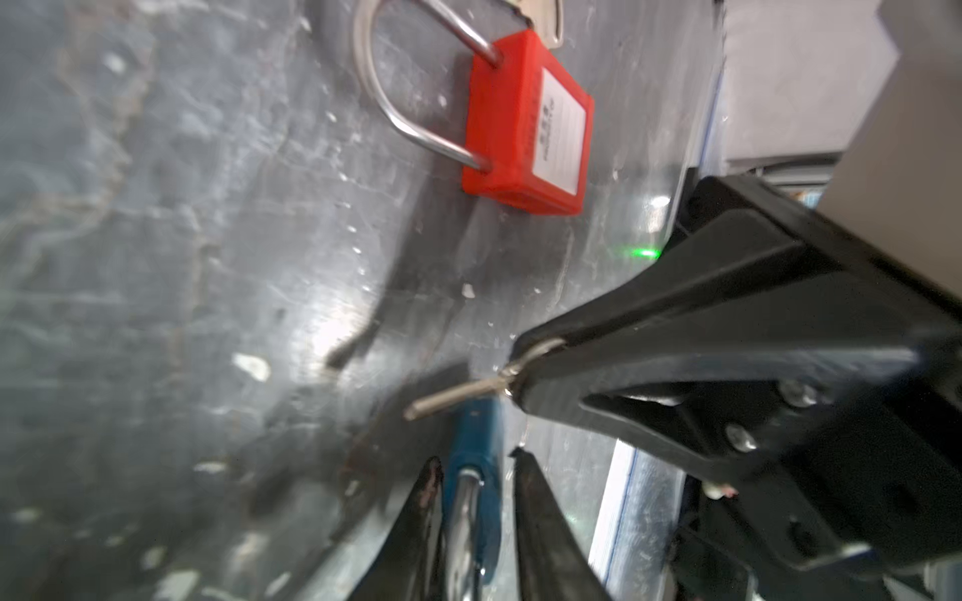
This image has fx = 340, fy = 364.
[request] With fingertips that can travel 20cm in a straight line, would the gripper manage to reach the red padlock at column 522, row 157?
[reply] yes
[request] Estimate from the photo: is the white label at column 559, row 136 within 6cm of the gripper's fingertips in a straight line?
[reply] no
